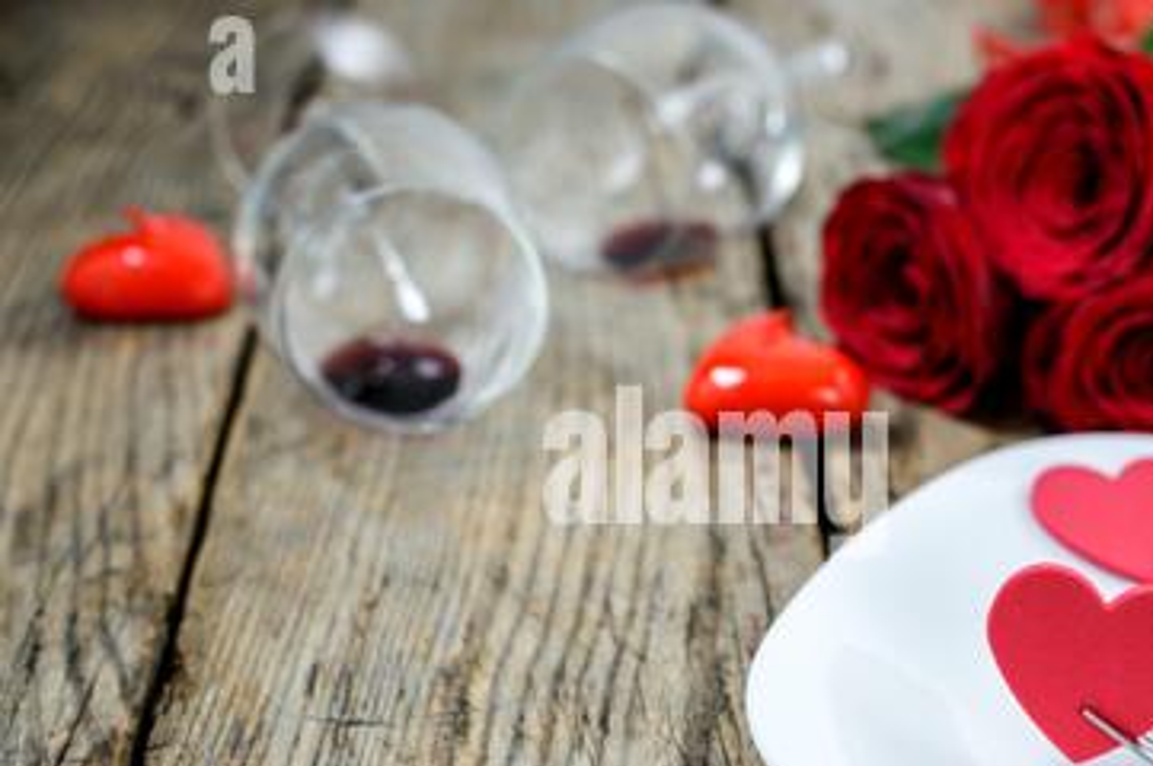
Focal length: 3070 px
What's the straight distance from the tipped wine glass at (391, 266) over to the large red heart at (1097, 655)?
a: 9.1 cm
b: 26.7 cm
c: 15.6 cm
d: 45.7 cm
b

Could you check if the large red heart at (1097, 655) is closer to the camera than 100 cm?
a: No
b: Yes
b

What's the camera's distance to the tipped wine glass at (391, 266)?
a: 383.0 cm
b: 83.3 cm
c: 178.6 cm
b

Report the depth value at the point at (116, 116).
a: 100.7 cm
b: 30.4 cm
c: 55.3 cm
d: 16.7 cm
a

